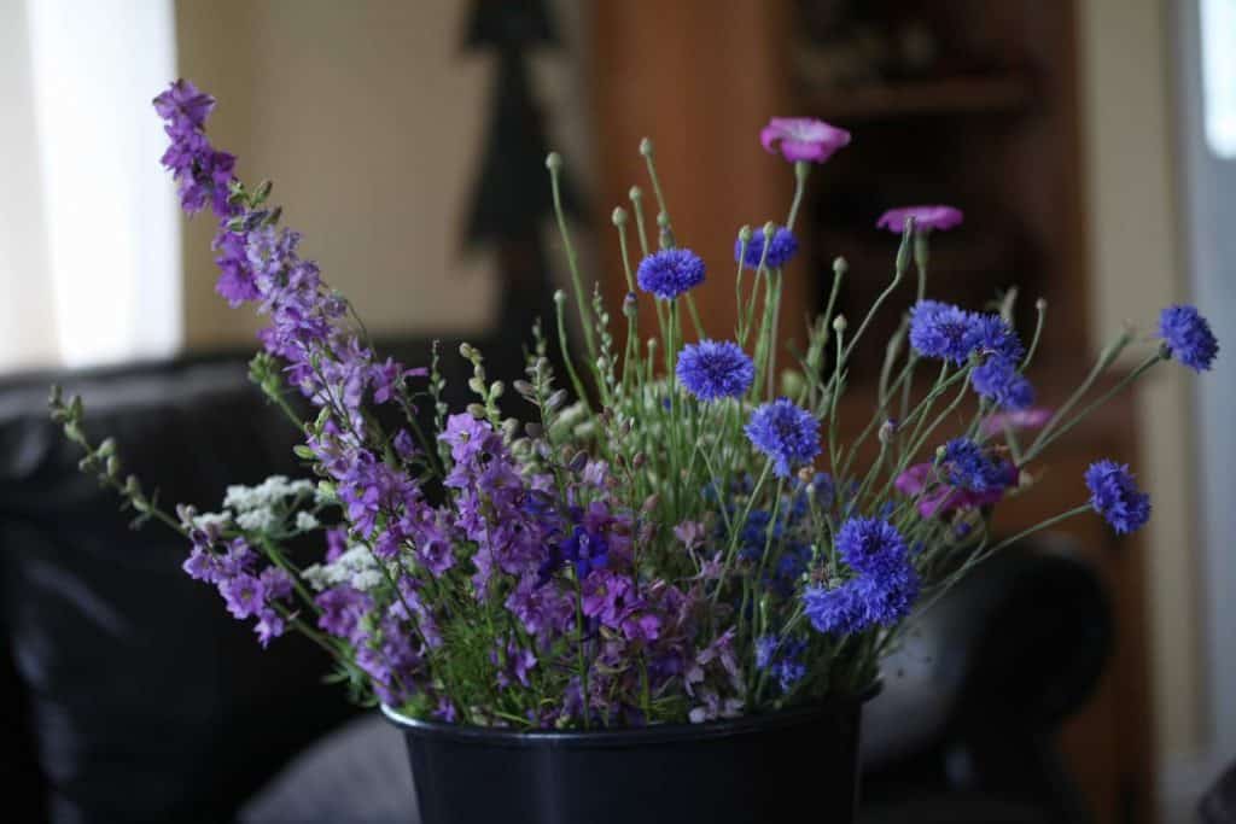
(1) how long is the thing, the white flower cluster located at (x=262, y=507)
Solution: 0.07 meters.
(2) I'm curious how long the bucket rim located at (x=629, y=732) is.
Solution: 0.24 meters.
(3) How far off is the purple flower cluster located at (x=194, y=151) from whoever took this picture?
Solution: 1.26 meters.
